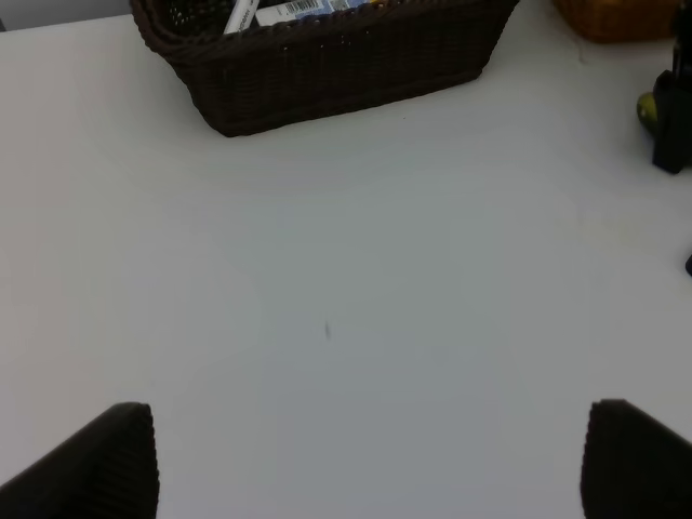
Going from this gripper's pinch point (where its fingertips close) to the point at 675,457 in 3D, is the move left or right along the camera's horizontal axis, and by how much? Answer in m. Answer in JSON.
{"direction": "right", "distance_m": 0.043}

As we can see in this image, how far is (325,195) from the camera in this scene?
18.39 inches

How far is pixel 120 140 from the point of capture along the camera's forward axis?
49.8 cm

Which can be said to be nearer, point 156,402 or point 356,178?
point 156,402

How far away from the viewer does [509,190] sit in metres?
0.469

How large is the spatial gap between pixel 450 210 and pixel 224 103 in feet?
0.577

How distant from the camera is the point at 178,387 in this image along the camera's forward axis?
38.2 cm

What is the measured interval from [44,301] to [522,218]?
31.8cm

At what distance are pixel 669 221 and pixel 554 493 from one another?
214 mm

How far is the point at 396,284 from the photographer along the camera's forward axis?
16.63 inches

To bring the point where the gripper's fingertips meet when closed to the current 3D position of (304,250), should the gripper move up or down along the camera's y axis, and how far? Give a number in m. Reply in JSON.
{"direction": "up", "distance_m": 0.039}

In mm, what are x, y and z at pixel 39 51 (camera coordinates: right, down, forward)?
(-264, -179, 559)

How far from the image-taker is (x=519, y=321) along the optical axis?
407 millimetres

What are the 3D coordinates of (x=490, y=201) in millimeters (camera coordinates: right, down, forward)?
(97, -44, 463)

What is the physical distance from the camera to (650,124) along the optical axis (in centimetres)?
49.7

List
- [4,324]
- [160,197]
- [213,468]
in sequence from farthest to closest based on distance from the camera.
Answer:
[160,197]
[4,324]
[213,468]

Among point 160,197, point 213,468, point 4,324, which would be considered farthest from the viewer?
point 160,197

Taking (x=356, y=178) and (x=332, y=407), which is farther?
(x=356, y=178)

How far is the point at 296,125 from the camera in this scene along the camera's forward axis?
1.662 ft

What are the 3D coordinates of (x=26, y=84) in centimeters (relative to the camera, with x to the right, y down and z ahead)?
(-26.3, -14.4, 53.4)

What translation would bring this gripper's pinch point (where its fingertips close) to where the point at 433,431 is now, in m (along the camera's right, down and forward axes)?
(0.042, 0.064, 0.243)

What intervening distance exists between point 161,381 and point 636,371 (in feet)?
0.911

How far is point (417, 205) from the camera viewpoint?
46.1cm

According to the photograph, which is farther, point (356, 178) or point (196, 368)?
point (356, 178)

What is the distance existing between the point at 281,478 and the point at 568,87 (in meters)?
0.379

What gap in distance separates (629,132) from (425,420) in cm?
28.5

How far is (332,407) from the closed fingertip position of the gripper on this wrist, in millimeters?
257
